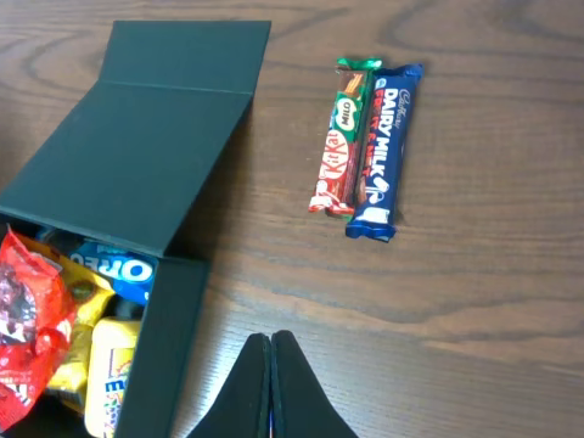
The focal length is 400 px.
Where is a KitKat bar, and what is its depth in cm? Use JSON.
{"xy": [332, 200], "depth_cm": 32.0}
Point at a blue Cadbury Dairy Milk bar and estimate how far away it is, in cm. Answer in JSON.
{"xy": [397, 80], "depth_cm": 31.6}
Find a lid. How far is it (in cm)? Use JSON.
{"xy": [107, 184], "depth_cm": 34.9}
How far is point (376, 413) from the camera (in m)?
0.30
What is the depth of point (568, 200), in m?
0.28
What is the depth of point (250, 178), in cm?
36.9
